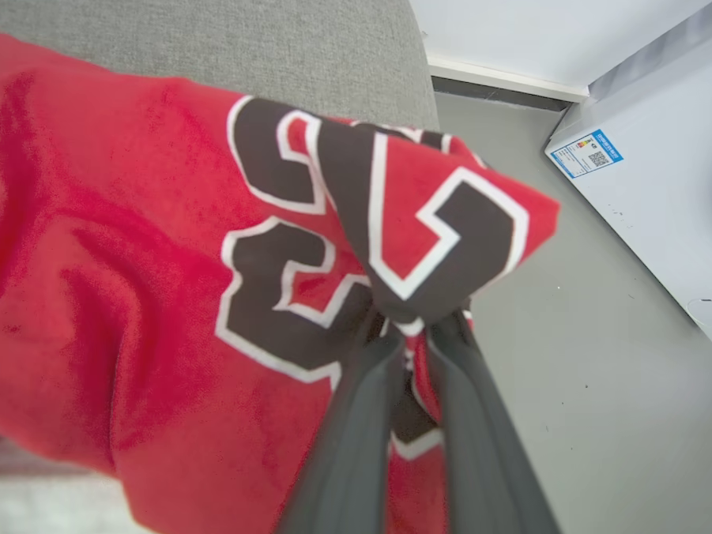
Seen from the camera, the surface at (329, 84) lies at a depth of 8.1 inches.
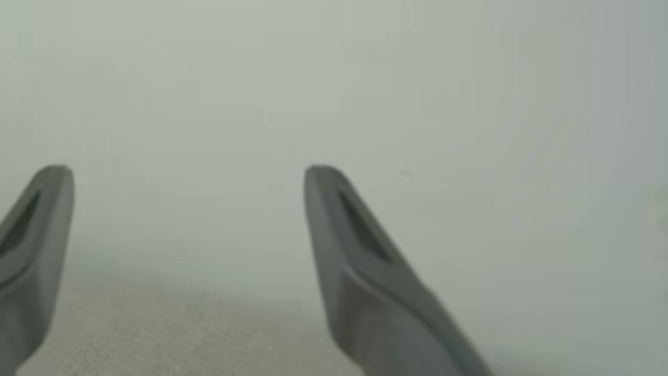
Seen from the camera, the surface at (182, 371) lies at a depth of 15.5 inches.
